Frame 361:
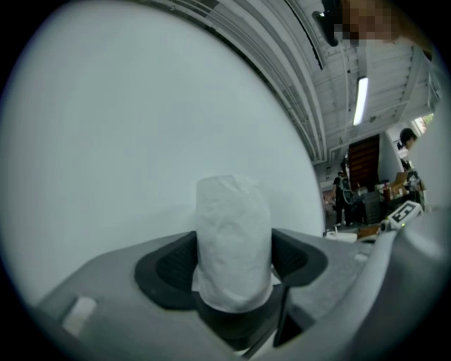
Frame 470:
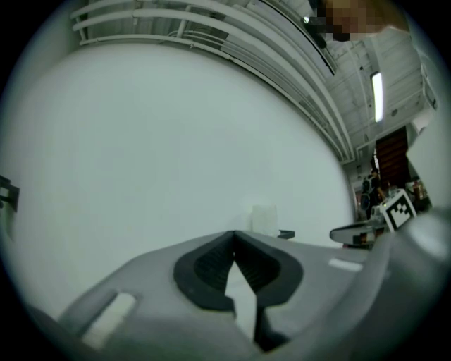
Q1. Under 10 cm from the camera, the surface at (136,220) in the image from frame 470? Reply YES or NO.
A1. NO

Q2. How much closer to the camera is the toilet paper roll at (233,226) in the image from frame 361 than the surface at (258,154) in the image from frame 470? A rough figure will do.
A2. 46 cm

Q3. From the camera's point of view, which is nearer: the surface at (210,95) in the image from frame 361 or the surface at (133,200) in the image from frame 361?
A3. the surface at (133,200) in the image from frame 361

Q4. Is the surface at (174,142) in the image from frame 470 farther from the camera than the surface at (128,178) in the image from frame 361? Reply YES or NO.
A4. YES

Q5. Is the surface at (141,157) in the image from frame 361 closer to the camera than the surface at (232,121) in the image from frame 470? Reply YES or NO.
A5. YES

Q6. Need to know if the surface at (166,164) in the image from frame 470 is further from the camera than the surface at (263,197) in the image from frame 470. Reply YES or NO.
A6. NO

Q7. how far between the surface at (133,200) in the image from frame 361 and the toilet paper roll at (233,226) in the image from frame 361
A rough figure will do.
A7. roughly 11 cm

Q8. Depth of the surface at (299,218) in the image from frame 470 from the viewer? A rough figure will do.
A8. roughly 57 cm

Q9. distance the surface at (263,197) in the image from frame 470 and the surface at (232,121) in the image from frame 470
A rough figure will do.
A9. roughly 41 cm

